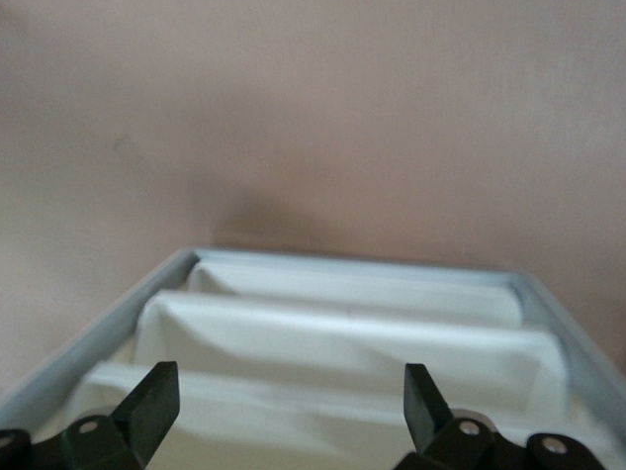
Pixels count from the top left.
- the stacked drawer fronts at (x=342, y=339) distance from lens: 242 millimetres.
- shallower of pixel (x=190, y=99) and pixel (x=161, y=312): Pixel (x=161, y=312).
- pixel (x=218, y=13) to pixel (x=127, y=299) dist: 208 millimetres.
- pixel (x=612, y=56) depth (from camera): 238 millimetres.
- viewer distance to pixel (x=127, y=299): 244 millimetres.
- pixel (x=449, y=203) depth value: 288 millimetres.
